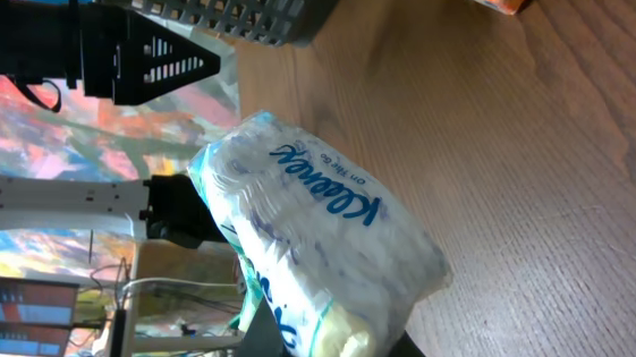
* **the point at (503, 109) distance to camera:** 263 mm
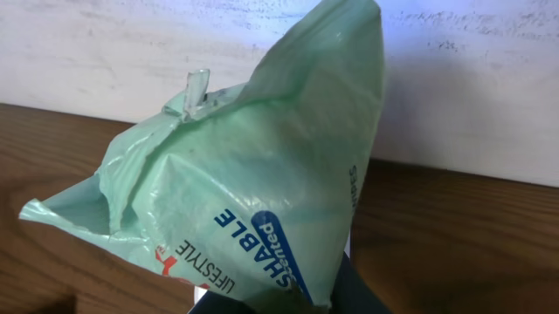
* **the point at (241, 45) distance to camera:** 179 mm
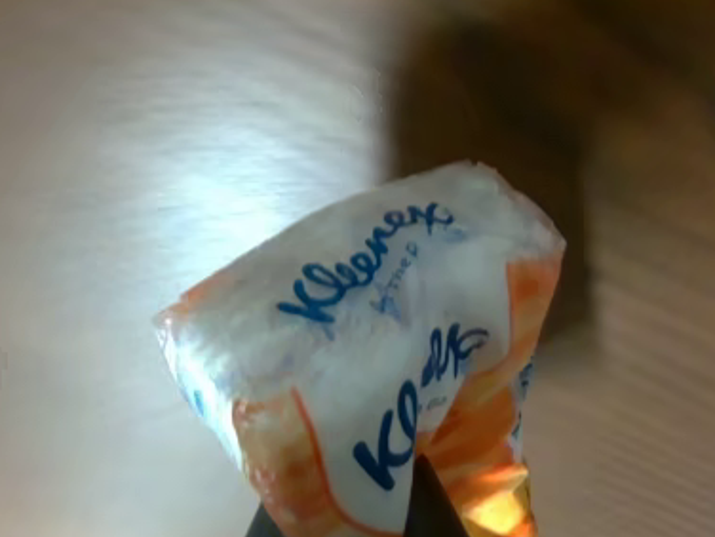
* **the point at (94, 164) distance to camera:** 133 mm
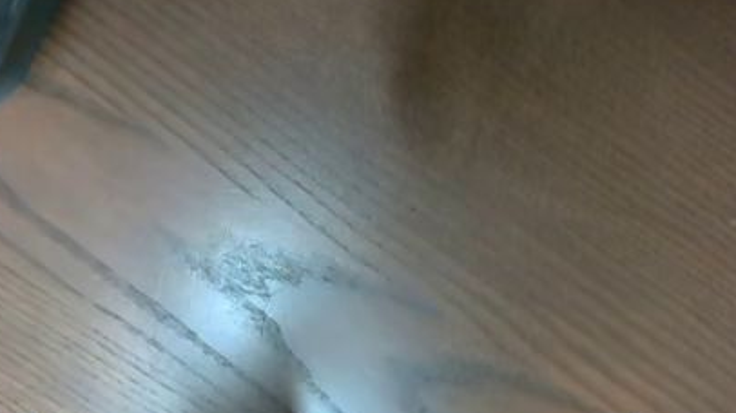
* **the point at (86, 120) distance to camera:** 256 mm
